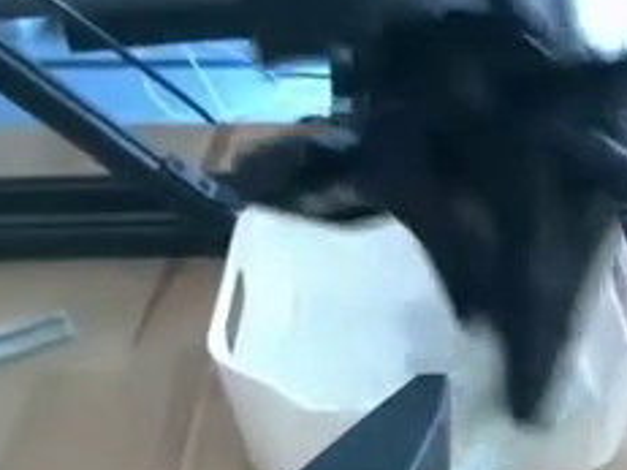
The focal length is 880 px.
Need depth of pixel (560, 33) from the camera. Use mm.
Looks like 226 mm.
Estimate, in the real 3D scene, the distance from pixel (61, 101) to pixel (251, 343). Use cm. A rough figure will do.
Looks like 18 cm.
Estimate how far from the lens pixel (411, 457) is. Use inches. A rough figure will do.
Roughly 3 in from the viewpoint.
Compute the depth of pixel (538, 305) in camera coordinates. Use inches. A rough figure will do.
Close to 9 in.
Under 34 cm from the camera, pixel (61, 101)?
no
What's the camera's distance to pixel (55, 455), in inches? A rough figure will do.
Estimated at 18 in.
